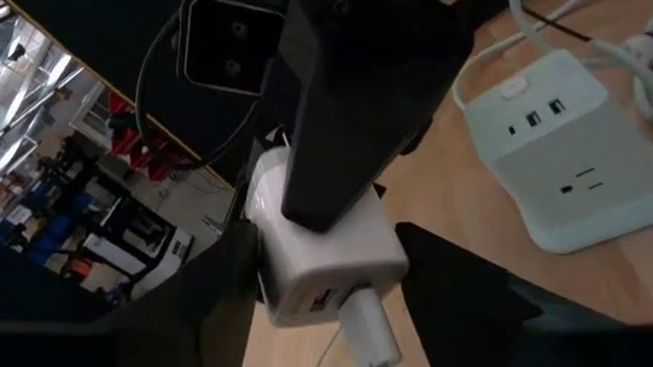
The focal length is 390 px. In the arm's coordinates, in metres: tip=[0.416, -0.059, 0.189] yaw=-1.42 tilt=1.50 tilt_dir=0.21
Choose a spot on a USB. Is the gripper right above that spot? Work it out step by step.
USB: at (373, 338)
Where the gripper would land: (323, 238)
Offset right in the picture ≈ 0.001 m
Offset up in the picture ≈ -0.026 m
Picture right, in the arm's axes = (cos(yaw), sin(yaw)) = (cos(-1.42), sin(-1.42)) = (0.150, -0.989)
Picture up, in the arm's axes = (-sin(yaw), cos(yaw)) = (0.989, 0.150)
Move = offset right × picture right + offset up × picture up = 0.001 × (0.150, -0.989) + (-0.026) × (0.989, 0.150) = (-0.026, -0.005) m
Target = tip + move = (0.416, -0.059) + (-0.026, -0.005) = (0.390, -0.064) m
Length of the move = √((-0.026)² + (-0.005)²) = 0.026 m
Lined up (within 0.02 m)? 0.026 ≥ 0.02, so no
